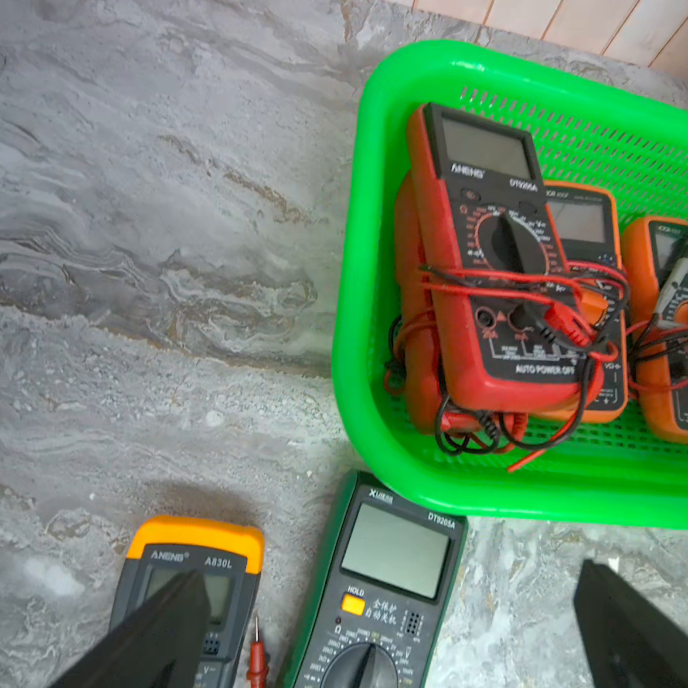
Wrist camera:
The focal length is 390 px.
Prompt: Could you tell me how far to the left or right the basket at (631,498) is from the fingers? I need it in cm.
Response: right 12.3 cm

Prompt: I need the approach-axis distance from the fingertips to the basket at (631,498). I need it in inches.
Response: 3.5 in

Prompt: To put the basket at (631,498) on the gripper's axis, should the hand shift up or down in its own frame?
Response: down

